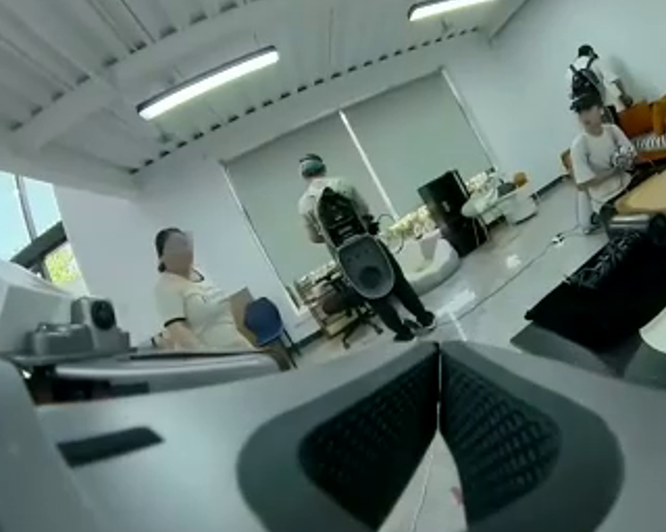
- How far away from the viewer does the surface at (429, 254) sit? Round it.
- Depth: 392 cm.
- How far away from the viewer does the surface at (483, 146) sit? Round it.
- Depth: 409 cm.
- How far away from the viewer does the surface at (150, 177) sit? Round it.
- Depth: 404 cm.
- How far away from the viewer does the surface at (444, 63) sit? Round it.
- Depth: 385 cm.
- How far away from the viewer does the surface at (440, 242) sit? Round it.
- Depth: 386 cm.
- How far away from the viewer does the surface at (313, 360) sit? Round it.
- Depth: 358 cm.
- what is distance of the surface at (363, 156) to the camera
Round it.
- 417 cm from the camera.
